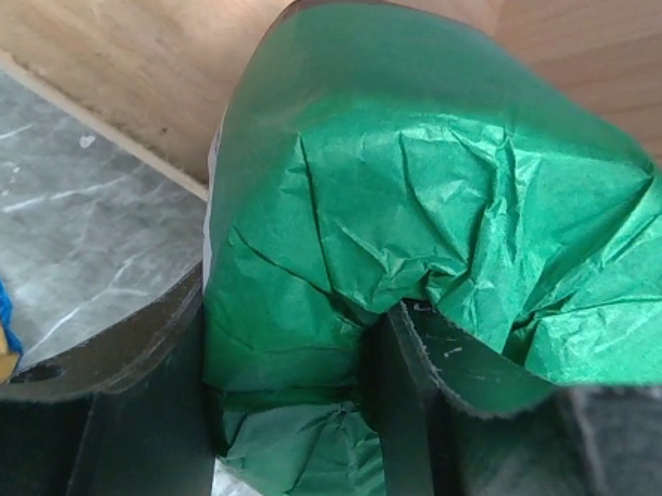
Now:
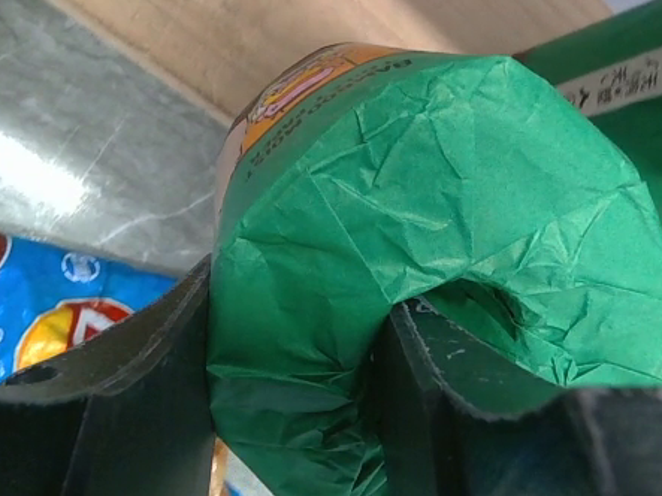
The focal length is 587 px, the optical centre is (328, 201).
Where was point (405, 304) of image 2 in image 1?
on the gripper
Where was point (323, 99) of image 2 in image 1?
moved
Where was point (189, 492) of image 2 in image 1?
on the gripper
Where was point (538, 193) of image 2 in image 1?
moved
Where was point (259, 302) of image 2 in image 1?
moved
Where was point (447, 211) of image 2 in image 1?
moved
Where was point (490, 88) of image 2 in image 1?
moved
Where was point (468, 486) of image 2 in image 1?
on the gripper
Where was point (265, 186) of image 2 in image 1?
moved
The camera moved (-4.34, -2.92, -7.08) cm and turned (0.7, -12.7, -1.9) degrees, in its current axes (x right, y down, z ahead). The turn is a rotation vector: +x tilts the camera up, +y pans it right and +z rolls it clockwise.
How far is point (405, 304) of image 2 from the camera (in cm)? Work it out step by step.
Match in image 1: it moves with the camera, so can't triangulate
Depth ≈ 10.9 cm
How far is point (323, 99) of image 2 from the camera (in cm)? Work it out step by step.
Match in image 1: it moved, so can't triangulate
Depth ≈ 12.6 cm
